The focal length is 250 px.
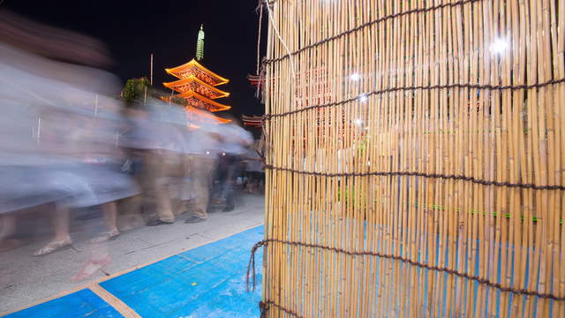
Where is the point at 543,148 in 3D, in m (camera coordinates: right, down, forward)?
(0.82, -0.03, 0.79)

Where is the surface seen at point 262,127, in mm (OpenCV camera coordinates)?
(-107, -169, 1352)

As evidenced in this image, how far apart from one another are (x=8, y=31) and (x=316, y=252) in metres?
3.83

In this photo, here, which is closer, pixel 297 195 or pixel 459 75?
pixel 459 75

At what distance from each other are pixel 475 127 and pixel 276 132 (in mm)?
838

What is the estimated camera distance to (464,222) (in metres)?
0.89

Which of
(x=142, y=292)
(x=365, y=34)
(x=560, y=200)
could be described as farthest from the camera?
(x=142, y=292)

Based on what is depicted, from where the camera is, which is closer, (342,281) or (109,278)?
(342,281)

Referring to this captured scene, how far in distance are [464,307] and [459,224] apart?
0.31 m

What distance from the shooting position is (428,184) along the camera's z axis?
94cm

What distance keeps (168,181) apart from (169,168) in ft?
0.85

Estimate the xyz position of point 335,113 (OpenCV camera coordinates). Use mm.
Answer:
(245, -209, 1147)

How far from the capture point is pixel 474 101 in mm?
868

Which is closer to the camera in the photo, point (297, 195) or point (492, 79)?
point (492, 79)

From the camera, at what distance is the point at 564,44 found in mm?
769

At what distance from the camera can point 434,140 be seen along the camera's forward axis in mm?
941

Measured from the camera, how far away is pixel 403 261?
1.00 m

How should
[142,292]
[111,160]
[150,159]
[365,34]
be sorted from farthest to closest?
1. [150,159]
2. [111,160]
3. [142,292]
4. [365,34]

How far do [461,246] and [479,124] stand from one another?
0.44m

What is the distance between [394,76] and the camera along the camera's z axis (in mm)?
1009

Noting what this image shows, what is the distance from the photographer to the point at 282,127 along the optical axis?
1.30 metres

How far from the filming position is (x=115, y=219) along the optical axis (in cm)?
360

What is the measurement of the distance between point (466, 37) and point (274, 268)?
1.32 metres
